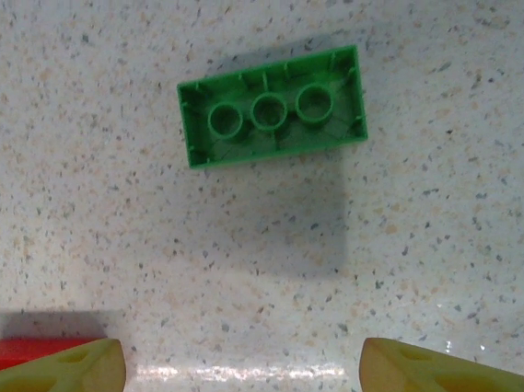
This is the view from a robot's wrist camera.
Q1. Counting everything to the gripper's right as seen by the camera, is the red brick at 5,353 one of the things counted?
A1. no

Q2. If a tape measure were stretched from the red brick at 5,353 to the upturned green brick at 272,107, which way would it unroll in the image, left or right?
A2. right

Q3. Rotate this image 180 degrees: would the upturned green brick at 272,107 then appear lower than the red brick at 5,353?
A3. yes

